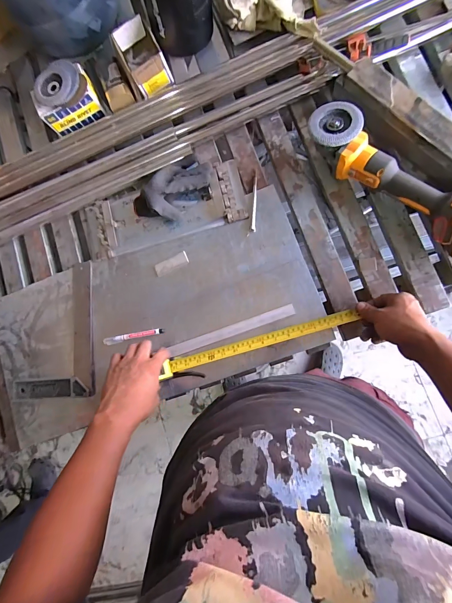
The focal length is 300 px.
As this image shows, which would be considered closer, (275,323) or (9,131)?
(275,323)

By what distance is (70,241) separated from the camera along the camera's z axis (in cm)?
70.2

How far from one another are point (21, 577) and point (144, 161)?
705 millimetres

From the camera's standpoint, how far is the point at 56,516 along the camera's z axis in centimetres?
37.5

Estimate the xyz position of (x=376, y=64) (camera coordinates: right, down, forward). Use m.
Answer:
(0.286, -0.451, 0.572)

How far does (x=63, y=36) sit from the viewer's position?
67.6cm

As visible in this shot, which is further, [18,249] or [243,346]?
[18,249]

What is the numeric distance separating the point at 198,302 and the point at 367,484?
459mm

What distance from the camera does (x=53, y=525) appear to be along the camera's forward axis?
369 millimetres

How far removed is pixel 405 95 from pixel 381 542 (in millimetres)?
662

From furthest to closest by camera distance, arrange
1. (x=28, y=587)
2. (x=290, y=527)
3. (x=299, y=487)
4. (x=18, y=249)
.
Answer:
(x=18, y=249) > (x=28, y=587) > (x=299, y=487) > (x=290, y=527)

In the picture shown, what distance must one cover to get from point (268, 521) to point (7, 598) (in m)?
0.301

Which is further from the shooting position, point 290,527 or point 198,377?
point 198,377

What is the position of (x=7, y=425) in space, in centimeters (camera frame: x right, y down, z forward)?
(-49.5, 28.0, 68.3)

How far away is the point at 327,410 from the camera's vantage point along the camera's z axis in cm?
35.4

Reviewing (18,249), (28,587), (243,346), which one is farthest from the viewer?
(18,249)

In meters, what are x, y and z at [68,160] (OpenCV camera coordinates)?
(-0.377, -0.338, 0.721)

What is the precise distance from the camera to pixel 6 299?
0.709m

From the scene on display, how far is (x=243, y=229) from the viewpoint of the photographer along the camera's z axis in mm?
634

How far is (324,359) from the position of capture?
1339 mm

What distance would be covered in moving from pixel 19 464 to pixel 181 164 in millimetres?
1760

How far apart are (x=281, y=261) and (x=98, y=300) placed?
1.349ft

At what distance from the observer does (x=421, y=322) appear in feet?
1.447
